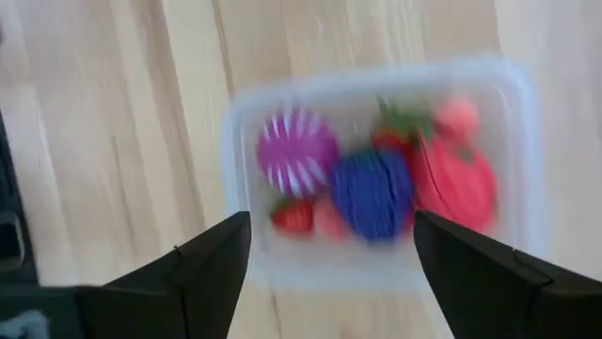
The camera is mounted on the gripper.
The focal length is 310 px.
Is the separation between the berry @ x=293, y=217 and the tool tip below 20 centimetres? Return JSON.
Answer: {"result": true}
